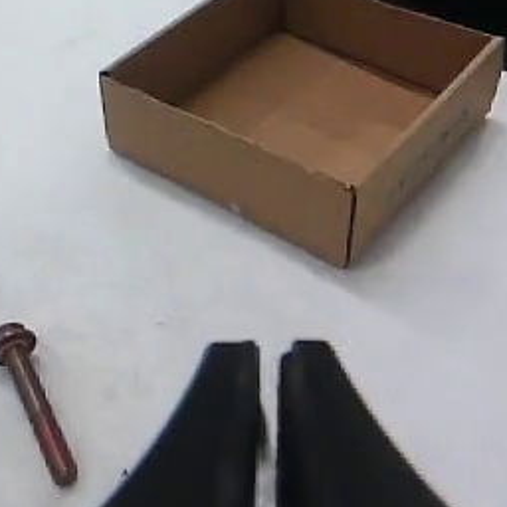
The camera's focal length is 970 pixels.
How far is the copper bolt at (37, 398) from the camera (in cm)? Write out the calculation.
Real size ≈ 6.9 cm
Endpoints: (2, 328), (77, 476)
Apparent size = √((77 − 2)² + (476 − 328)²) = 166 px
Distance from the camera = focal length × real size / apparent size = 970 × 6.9 / 166 = 40.3 cm
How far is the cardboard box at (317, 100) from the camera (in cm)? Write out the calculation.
Real size ≈ 15.8 cm
Endpoints: (173, 26), (441, 164)
Apparent size = √((441 − 173)² + (164 − 26)²) = 301 px
Distance from the camera = focal length × real size / apparent size = 970 × 15.8 / 301 = 50.9 cm
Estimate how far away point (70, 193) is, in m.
0.49
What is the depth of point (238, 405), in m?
0.10
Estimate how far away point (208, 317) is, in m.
0.43
